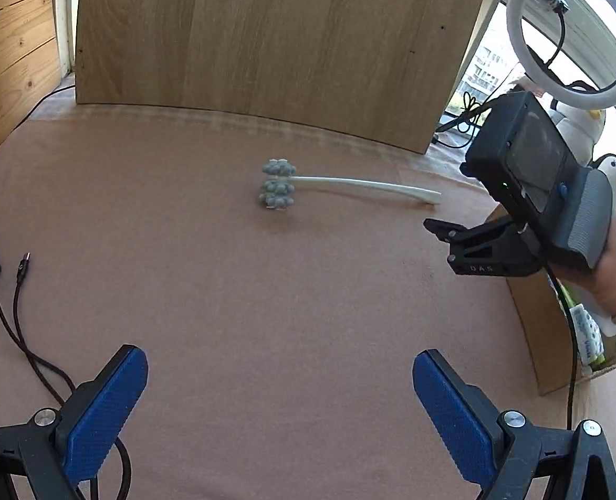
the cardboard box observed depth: 315 millimeters
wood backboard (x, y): [279, 11]
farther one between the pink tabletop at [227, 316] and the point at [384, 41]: the point at [384, 41]
